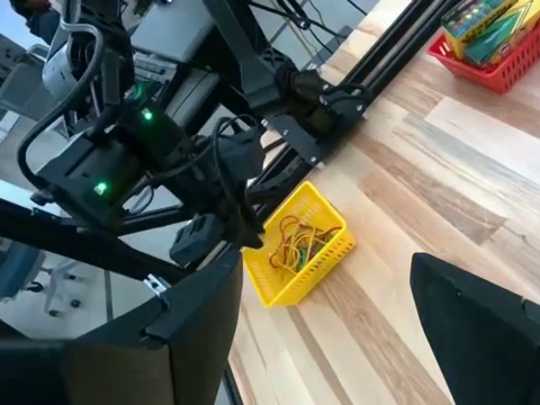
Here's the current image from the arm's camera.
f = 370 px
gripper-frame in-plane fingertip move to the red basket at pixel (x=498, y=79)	229 mm to the right and 45 mm up.
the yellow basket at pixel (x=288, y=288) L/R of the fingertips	Left.
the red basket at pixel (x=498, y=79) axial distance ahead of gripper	353 mm.
